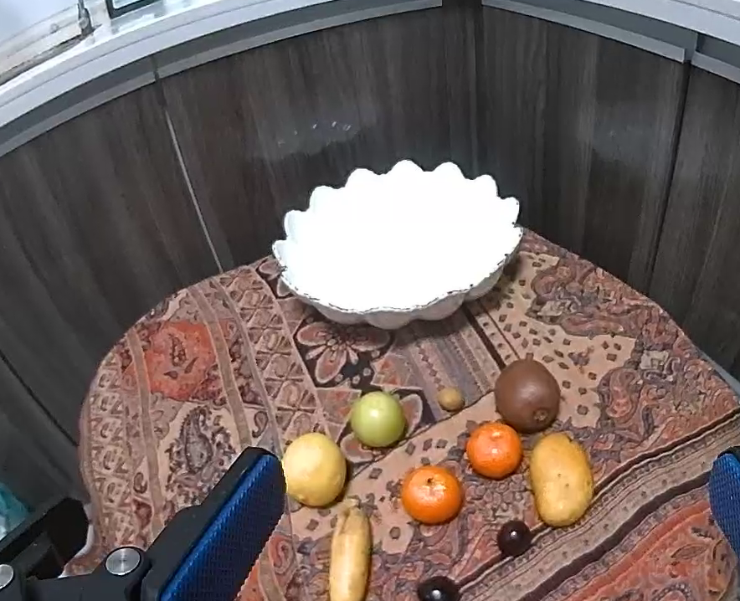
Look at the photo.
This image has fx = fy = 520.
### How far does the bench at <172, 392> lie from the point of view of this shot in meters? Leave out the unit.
0.540

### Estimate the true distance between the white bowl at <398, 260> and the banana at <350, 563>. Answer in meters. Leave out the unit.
0.374

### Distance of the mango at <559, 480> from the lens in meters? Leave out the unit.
0.358

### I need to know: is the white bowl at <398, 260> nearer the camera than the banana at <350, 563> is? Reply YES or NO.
NO

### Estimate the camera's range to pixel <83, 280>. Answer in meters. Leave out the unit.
0.670

